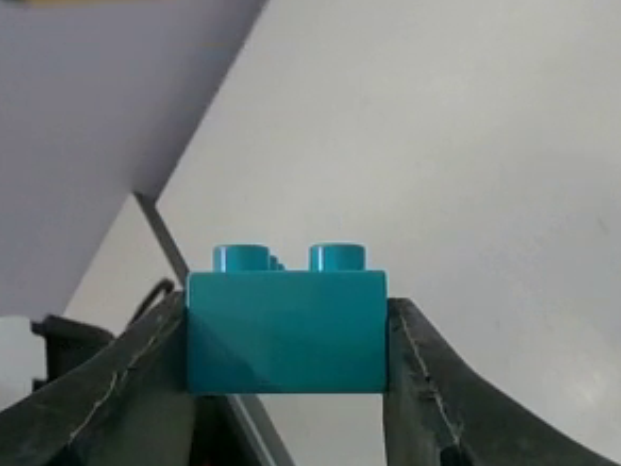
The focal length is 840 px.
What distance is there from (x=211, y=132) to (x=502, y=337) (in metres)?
0.403

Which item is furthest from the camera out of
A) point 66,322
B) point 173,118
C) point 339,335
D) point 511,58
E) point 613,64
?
point 173,118

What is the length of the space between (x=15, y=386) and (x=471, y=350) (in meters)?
0.277

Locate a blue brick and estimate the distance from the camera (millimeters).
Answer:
(286, 324), 132 millimeters

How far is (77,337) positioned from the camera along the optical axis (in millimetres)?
562

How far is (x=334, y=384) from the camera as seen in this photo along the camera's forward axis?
0.429 feet

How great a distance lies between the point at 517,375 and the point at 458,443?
1.186 feet

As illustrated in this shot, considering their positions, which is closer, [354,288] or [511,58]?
[354,288]

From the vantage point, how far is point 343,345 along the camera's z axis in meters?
0.131

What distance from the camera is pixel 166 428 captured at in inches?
4.62

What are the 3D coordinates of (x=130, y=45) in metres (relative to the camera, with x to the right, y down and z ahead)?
(-0.166, -0.173, 0.767)

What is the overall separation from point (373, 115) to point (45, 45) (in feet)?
1.079

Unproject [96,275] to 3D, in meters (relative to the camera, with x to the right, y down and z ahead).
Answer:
(-0.217, 0.043, 0.850)

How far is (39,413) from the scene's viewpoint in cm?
9.1

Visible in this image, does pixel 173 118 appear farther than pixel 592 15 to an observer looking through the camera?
Yes

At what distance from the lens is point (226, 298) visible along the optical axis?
132 millimetres

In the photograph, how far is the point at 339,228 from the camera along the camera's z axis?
1.889ft

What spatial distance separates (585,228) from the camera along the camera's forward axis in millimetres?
419
